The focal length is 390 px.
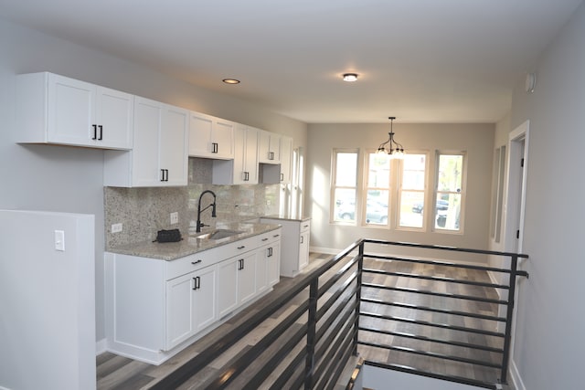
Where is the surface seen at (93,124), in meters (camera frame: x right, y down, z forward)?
(-1.46, -0.52, 2.90)

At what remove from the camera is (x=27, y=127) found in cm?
266

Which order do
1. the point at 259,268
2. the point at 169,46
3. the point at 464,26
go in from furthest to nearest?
the point at 259,268 → the point at 169,46 → the point at 464,26

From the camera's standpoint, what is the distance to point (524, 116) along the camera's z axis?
135 inches

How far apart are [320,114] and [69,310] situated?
4986 millimetres

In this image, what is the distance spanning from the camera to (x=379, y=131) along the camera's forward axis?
761cm

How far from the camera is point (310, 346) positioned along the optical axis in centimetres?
208

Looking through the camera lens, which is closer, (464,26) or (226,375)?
(226,375)

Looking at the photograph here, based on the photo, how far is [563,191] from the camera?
2283 mm

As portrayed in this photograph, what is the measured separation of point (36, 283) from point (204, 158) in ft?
7.79

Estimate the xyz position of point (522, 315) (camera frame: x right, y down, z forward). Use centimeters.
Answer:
(179, 94, 307)

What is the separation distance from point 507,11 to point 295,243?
432 centimetres

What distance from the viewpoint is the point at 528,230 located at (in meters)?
3.04

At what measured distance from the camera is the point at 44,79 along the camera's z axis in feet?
8.50

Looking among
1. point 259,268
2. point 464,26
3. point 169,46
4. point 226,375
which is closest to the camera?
point 226,375

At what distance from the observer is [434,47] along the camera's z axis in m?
2.94

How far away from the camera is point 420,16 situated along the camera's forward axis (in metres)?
2.37

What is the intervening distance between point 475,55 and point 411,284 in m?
3.82

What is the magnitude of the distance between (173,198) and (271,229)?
1342 mm

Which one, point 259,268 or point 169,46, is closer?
point 169,46

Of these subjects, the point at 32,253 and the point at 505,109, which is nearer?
the point at 32,253

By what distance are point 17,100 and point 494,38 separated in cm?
328

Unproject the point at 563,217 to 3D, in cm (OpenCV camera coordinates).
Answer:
(155, 13, 226)
